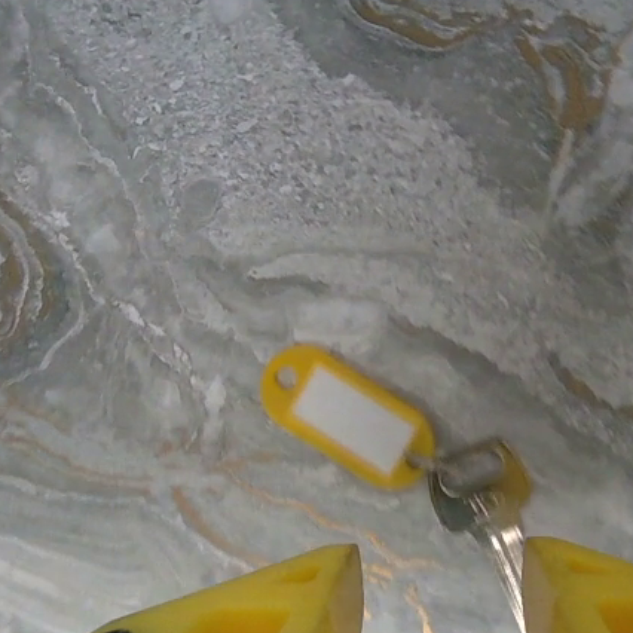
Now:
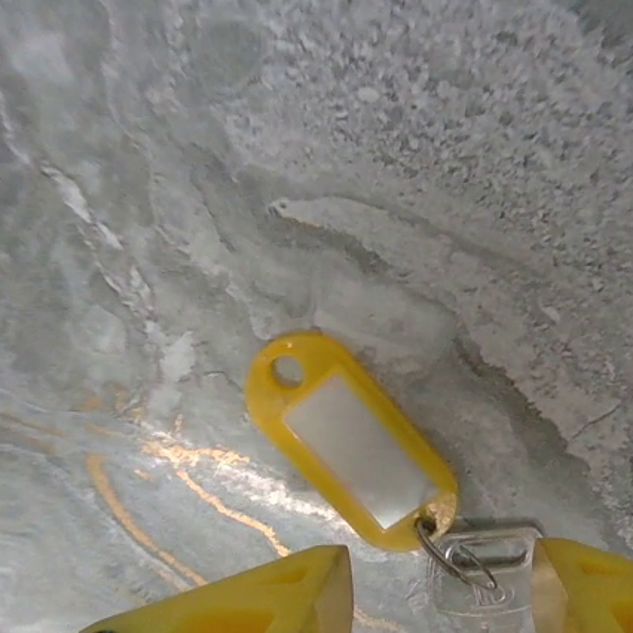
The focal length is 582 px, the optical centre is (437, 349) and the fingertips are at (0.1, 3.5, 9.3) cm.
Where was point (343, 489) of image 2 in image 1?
[350, 453]
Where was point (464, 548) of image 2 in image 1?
[453, 473]
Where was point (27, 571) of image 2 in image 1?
[147, 597]
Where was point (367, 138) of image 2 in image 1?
[293, 214]
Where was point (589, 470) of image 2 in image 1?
[521, 380]
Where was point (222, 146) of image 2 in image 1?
[210, 250]
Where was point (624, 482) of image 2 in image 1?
[552, 380]
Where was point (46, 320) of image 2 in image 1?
[129, 398]
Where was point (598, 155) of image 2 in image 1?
[434, 169]
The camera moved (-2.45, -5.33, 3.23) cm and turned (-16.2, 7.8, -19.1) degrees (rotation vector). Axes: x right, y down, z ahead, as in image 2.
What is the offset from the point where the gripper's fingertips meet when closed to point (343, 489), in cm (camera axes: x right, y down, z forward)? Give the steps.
In image 1: (350, 453)
Lens distortion: small
Corrected for the turn = (350, 453) rotated by (16.2, -7.8, 19.1) degrees = (265, 242)
Parallax in y = 242 - 489 = -247 px
Pixels from centre = 242 - 349 = -107 px
Depth = (focal length * move down - pixels from centre * move ahead) / parallax = (582 * (-5.33) - (-107) * 3.23) / (-247) = (-3102.06 - (-345.61)) / (-247) = -2756.45 / (-247) = 11.2 cm
Right of the camera = (x - centre x) * depth / focal length = (343 - 437) * 11.2 / 582 = -1.8 cm
Down from the camera = (y - centre y) * depth / focal length = (489 - 349) * 11.2 / 582 = 2.7 cm
Offset = (right, down, depth) - fingertips = (-1.8, 2.7, 11.2) - (0.1, 3.5, 9.3) = (-1.9, -0.8, 1.9) cm
If I closed now, would that point be between the fingertips? no
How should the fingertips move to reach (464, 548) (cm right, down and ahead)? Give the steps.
In image 1: (453, 473)
Lens distortion: small
Corrected for the turn = (453, 473) rotated by (16.2, -7.8, 19.1) degrees = (361, 295)
Parallax in y = 295 - 548 = -253 px
Pixels from centre = 295 - 349 = -54 px
Depth = (focal length * move down - pixels from centre * move ahead) / parallax = (582 * (-5.33) - (-54) * 3.23) / (-253) = (-3102.06 - (-174.42)) / (-253) = -2927.64 / (-253) = 11.6 cm
Right of the camera = (x - centre x) * depth / focal length = (464 - 437) * 11.6 / 582 = 0.5 cm
Down from the camera = (y - centre y) * depth / focal length = (548 - 349) * 11.6 / 582 = 4.0 cm
Offset = (right, down, depth) - fingertips = (0.5, 4.0, 11.6) - (0.1, 3.5, 9.3) = (0.4, 0.5, 2.3) cm
If I closed now, would that point be between the fingertips? no
